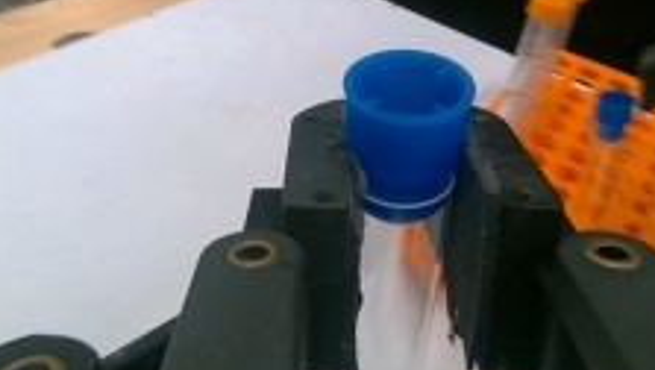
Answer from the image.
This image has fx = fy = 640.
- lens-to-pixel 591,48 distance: 1.094 metres
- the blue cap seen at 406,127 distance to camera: 0.088 metres
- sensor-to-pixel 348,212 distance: 0.080 metres
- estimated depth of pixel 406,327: 0.108 metres
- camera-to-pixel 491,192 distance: 0.080 metres
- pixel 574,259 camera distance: 0.072 metres
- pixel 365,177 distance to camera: 0.095 metres
